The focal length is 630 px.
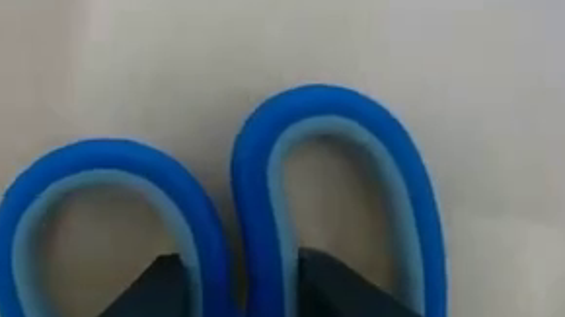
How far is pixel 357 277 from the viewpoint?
3.89 inches

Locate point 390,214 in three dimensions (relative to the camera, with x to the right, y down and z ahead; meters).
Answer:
(0.016, 0.009, 0.103)

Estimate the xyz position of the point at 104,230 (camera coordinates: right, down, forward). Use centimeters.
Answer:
(-2.9, 1.2, 9.8)

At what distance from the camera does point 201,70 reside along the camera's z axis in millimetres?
105

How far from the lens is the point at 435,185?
0.11m

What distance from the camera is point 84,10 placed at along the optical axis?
10.1 centimetres

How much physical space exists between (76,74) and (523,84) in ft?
0.24

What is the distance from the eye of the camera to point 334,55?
10.8 cm

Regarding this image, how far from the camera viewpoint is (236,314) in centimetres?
9.9

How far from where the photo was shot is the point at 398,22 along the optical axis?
0.360 ft

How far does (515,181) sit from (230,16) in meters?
0.06

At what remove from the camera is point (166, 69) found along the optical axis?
104 mm

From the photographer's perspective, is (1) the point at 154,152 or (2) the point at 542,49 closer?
(1) the point at 154,152

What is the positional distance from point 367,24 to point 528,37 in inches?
1.05

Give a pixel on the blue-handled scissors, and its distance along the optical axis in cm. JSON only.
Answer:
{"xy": [221, 281], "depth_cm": 9.5}
